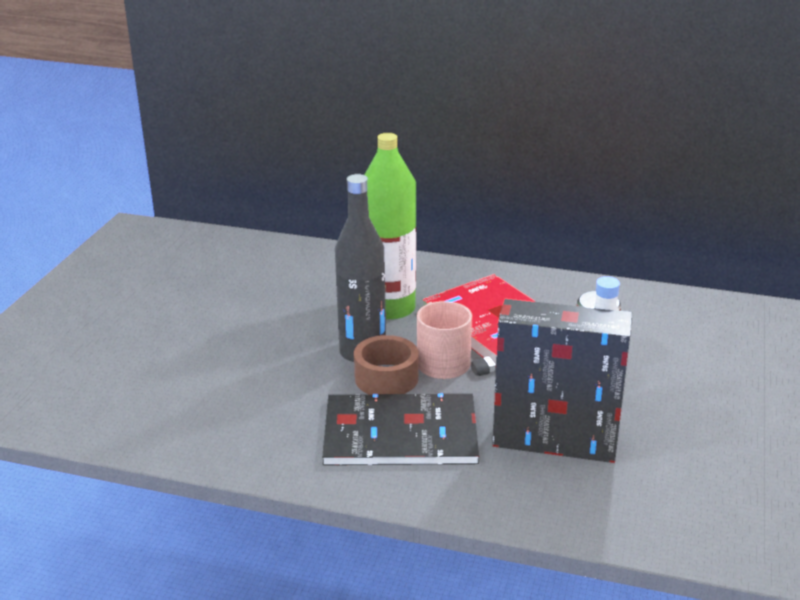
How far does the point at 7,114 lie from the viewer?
4.720 m

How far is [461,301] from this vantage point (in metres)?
1.809

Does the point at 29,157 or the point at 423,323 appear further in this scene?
the point at 29,157

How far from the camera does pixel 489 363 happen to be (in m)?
1.661

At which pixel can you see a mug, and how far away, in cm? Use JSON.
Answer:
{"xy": [444, 345], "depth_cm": 162.5}

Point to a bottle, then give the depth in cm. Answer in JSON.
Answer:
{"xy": [359, 273], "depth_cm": 161.2}

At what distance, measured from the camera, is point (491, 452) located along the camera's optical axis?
1501mm

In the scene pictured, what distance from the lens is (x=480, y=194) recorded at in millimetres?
2092

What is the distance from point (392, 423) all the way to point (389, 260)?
0.321 metres

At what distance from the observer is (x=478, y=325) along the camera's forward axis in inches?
68.64

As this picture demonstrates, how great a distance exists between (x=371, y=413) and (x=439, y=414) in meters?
0.099

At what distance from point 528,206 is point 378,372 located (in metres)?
0.628

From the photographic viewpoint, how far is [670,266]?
205.5 centimetres

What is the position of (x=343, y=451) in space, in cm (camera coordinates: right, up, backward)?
(-7.8, -21.0, -148.4)

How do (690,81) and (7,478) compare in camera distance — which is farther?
(7,478)

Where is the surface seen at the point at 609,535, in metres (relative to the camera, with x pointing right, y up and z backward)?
(0.265, -0.298, -1.357)

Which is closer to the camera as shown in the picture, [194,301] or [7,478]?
[194,301]

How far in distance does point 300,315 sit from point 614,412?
610 mm

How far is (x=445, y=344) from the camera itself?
5.328ft
